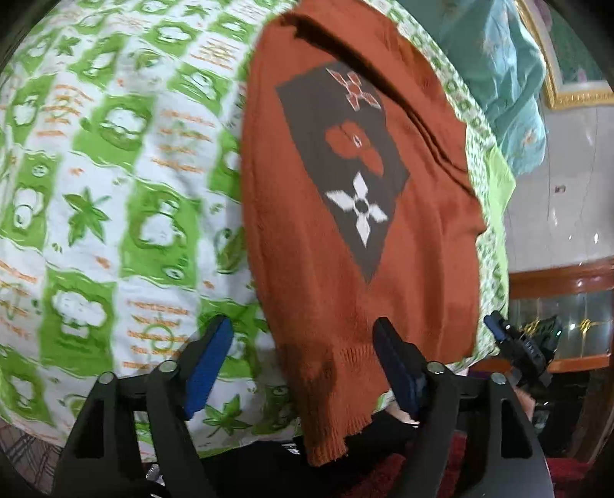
Range to point column 388, row 361, in cm? 8.9 cm
What's the range from the camera to point column 415, row 156, in cm? 25.9 cm
Determine the distance from point column 225, row 152 to point column 204, row 321. In cm, please. 8.4 cm
How far back from the lens is point column 225, row 152, in cm? 10.8 cm
Check which of point column 150, row 119 and point column 366, row 151 is farther from the camera. point column 366, row 151
Could you work out the distance between point column 150, row 119 and point column 415, row 156, in cm? 28.7 cm
whats closer to the camera point column 204, row 321 or point column 474, row 169 point column 204, row 321
Find the distance between point column 366, row 151 and point column 388, row 361. In cm, please. 17.2 cm
